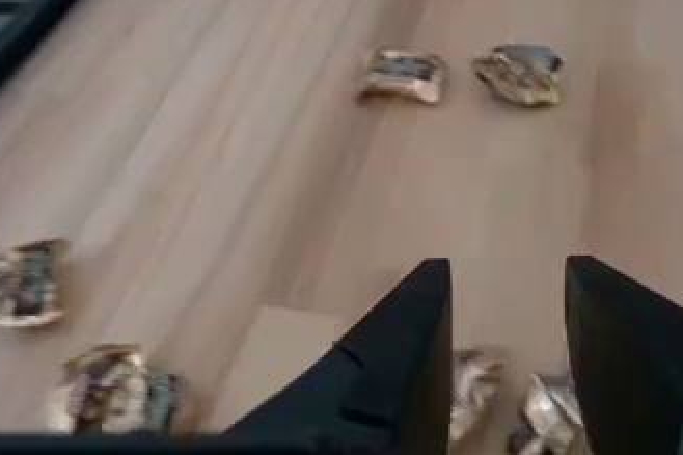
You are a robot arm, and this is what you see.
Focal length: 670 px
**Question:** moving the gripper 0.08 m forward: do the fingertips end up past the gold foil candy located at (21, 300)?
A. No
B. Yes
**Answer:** A.

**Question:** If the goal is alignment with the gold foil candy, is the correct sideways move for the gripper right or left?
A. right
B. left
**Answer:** B.

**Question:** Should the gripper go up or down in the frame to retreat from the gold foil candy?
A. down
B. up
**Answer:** B.

